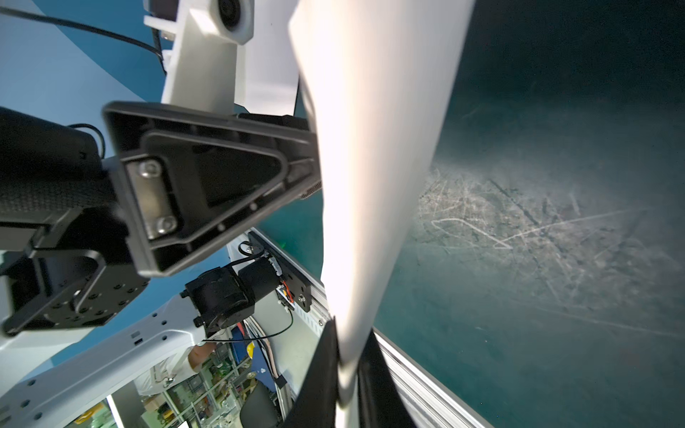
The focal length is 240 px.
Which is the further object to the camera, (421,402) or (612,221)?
(421,402)

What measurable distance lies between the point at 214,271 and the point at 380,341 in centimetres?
28.6

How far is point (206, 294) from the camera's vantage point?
1.223 feet

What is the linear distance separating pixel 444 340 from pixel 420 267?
2.85 inches

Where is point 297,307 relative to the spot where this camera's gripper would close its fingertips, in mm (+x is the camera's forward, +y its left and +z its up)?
(369, 89, -141)

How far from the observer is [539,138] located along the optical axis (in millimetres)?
135

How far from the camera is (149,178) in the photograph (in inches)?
3.51

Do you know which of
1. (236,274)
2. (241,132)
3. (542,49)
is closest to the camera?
(241,132)

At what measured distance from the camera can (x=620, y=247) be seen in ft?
0.412

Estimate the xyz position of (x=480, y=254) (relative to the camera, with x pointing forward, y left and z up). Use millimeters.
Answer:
(179, -103, -37)

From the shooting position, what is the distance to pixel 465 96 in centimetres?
15.3

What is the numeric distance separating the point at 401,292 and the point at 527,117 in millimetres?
182

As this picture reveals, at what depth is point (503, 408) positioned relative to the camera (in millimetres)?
208

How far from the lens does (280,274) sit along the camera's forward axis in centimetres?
44.7

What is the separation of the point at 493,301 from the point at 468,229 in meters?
0.057

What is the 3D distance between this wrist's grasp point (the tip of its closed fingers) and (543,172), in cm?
13.9

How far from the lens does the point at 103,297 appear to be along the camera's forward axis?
5.81 inches

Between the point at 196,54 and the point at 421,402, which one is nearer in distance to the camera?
the point at 196,54

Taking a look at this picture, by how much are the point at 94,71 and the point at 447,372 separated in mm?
685

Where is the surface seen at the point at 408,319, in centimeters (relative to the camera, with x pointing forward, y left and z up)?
(25.7, -7.1, -11.8)

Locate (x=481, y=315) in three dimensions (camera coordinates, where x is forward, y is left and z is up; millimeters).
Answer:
(194, -112, -87)

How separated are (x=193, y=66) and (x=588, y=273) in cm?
22.8

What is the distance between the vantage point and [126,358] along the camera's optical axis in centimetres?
31.7

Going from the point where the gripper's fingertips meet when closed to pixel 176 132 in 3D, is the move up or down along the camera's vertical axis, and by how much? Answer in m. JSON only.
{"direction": "up", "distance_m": 0.074}

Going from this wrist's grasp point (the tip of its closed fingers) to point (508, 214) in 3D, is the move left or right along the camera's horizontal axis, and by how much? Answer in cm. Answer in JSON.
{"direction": "right", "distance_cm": 10.8}

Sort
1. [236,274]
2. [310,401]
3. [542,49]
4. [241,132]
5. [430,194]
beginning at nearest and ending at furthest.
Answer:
[310,401], [241,132], [542,49], [430,194], [236,274]
